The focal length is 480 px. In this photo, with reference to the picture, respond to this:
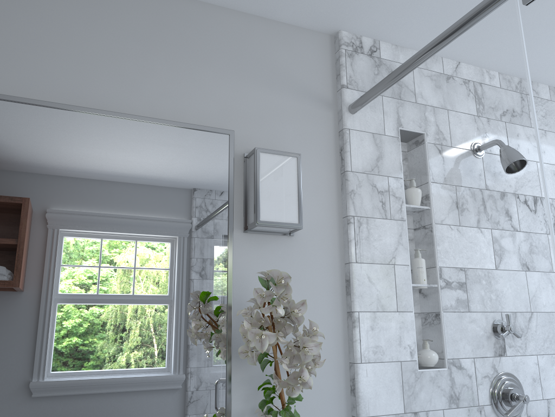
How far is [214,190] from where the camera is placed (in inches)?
58.9

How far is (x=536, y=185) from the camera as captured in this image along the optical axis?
4663 millimetres

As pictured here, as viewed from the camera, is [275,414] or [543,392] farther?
[543,392]

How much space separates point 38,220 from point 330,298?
914 mm

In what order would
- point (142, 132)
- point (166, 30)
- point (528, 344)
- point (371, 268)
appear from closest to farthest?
point (142, 132) < point (166, 30) < point (528, 344) < point (371, 268)

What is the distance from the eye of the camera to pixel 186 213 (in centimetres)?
144

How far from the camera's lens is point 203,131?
1.53m

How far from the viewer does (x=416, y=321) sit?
4.45m

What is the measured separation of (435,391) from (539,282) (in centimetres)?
134

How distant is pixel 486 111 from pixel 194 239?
4613 mm

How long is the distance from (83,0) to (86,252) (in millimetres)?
789

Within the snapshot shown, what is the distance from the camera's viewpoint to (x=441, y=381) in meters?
3.91

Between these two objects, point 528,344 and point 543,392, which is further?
point 528,344

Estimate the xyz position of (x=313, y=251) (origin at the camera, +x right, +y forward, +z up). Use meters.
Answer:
(0.12, 1.62, -0.14)

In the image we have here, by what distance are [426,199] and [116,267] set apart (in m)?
4.19

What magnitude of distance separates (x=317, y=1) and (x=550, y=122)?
4.19 metres

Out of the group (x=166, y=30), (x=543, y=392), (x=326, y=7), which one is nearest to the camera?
(x=166, y=30)

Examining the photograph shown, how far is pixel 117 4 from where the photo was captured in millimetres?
1535

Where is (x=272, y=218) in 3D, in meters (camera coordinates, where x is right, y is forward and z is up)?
(-0.02, 1.48, -0.03)

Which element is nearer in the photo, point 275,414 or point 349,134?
point 275,414

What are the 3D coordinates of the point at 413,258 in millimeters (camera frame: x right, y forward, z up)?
(1370, 4832, -499)

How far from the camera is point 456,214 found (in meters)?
4.77

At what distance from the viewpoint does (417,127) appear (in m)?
5.38
